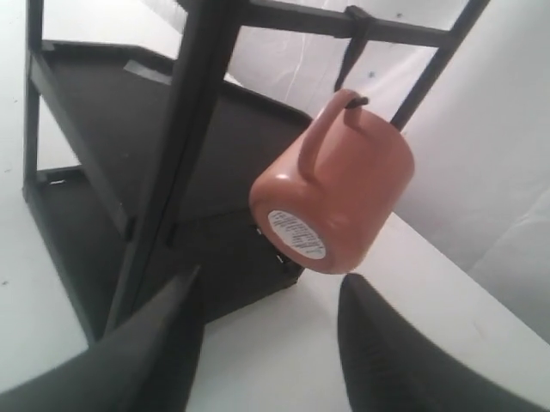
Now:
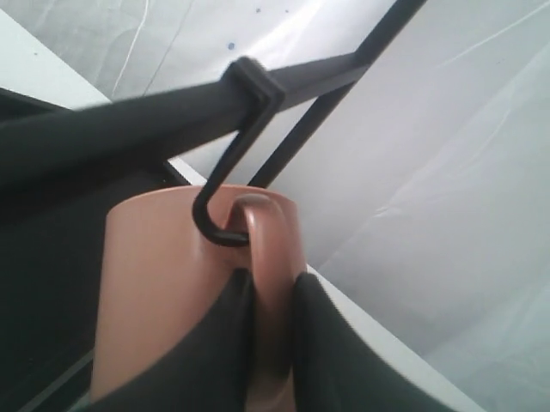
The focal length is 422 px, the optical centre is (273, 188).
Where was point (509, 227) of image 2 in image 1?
out of view
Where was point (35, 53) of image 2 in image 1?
hidden
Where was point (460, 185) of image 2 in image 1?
out of view
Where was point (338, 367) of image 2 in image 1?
on the gripper
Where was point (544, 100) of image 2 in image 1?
out of view
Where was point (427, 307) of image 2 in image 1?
out of view
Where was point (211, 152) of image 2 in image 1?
hidden
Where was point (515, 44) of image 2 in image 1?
out of view
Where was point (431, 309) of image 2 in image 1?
out of view
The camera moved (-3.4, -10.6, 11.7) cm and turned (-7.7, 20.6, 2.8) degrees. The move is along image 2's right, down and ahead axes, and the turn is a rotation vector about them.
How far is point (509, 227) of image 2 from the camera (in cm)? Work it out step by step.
Same point in image 1: out of view, so can't triangulate
Estimated depth ≈ 57.5 cm
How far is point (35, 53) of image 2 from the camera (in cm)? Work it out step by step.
Same point in image 1: hidden, so can't triangulate
Estimated depth ≈ 61.7 cm
